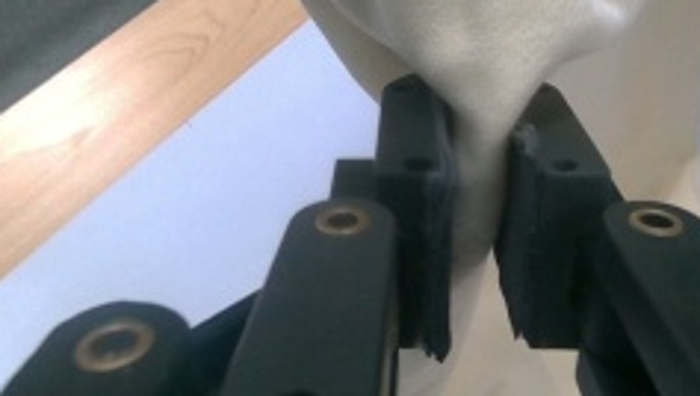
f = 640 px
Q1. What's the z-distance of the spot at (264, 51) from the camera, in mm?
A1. 368 millimeters.

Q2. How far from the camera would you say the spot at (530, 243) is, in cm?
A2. 8.6 centimeters.

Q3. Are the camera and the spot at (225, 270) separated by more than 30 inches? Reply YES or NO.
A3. NO.

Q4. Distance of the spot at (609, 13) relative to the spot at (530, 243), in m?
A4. 0.038 meters.

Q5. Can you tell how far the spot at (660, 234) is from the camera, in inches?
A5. 2.8 inches.

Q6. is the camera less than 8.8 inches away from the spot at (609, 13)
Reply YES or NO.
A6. YES.

